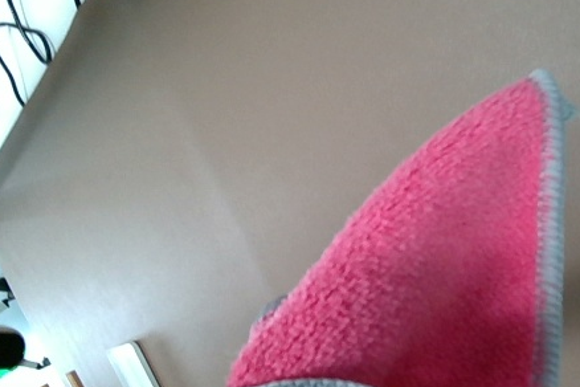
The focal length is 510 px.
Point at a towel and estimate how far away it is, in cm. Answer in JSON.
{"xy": [442, 297], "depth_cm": 11.9}
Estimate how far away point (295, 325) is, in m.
0.107
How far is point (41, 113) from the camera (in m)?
0.768
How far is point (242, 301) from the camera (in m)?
0.636
